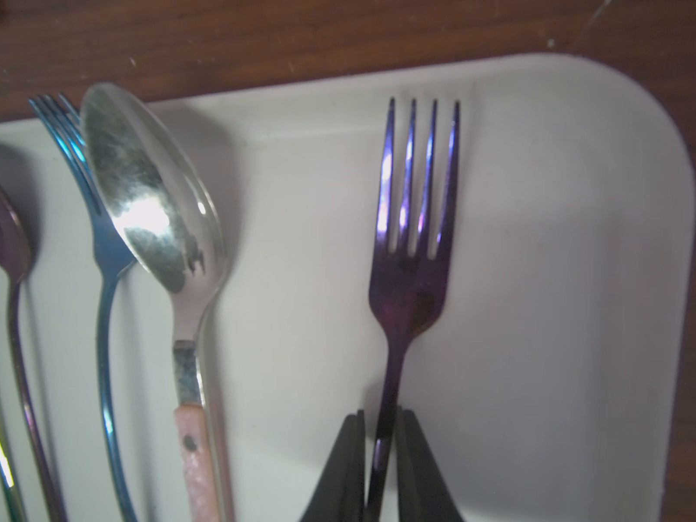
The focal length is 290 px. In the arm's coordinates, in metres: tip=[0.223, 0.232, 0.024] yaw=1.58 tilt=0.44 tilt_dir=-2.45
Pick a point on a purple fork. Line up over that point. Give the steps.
Purple fork: at (410, 279)
Spot straight below the gripper: (373, 421)
Offset right in the picture: about 0.011 m
Offset up in the picture: about 0.046 m
Picture right, in the arm's axes = (cos(yaw), sin(yaw)) = (cos(1.58), sin(1.58)) = (-0.009, 1.000)
Picture up, in the arm's axes = (-sin(yaw), cos(yaw)) = (-1.000, -0.009)
Move = offset right * picture right + offset up * picture up = 0.011 * (-0.009, 1.000) + 0.046 * (-1.000, -0.009) = (-0.046, 0.011) m
Target = tip + move = (0.223, 0.232) + (-0.046, 0.011) = (0.177, 0.243) m
Distance to move = sqrt((-0.046)^2 + 0.011^2) = 0.047 m
Lined up before moving (within 0.02 m)? 0.047 >= 0.02, so no
